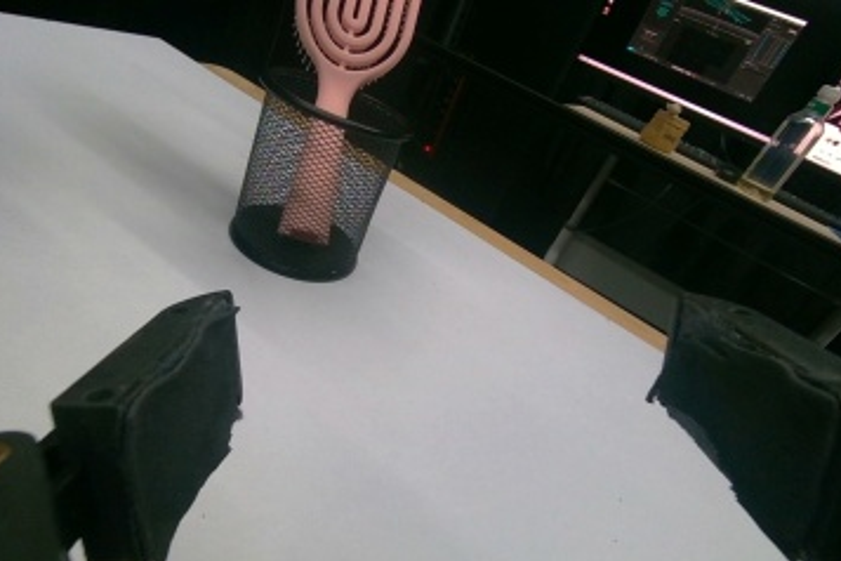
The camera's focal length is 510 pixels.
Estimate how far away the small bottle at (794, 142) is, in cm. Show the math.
Physical size ≈ 7.9 cm
Edges: (777, 129), (806, 152)
Size in the image = √((806 - 777)² + (152 - 129)²) = 37 px
Depth = focal length · physical size / size in the image = 510 · 7.9 / 37 = 108.9 cm
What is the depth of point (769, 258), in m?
1.555
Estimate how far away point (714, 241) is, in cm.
163.1
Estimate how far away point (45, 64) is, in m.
0.421
